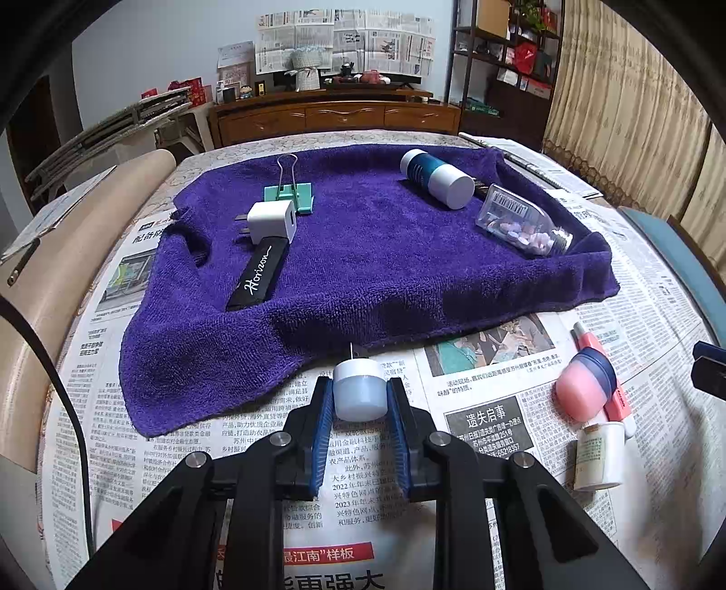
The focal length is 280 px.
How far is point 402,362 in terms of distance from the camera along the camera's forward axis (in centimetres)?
14.0

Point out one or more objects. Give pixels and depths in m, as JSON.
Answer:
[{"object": "pink jar", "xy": [583, 384], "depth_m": 0.110}, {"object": "small white jar", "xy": [359, 394], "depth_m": 0.107}, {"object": "newspaper", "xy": [490, 427], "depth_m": 0.117}]

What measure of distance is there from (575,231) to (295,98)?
1.991 meters

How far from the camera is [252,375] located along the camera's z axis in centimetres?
10.9

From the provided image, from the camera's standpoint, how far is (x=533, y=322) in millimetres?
157

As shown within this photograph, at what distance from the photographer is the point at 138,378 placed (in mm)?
106

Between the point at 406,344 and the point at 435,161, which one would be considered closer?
the point at 406,344

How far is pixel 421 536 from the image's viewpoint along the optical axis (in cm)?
8.6

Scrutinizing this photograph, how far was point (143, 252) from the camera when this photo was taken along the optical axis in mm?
204

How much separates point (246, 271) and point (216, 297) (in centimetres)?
2.7

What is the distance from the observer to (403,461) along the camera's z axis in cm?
7.4

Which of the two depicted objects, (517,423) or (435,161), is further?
(435,161)

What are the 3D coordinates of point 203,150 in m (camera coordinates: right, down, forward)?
(-1.068, -1.140, 1.458)

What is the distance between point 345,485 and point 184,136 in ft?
7.090

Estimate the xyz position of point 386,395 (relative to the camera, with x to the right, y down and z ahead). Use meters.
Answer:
(0.012, 0.033, 0.112)

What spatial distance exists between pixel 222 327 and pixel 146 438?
0.263 ft

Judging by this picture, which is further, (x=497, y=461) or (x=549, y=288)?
(x=549, y=288)

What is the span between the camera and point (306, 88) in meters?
1.396
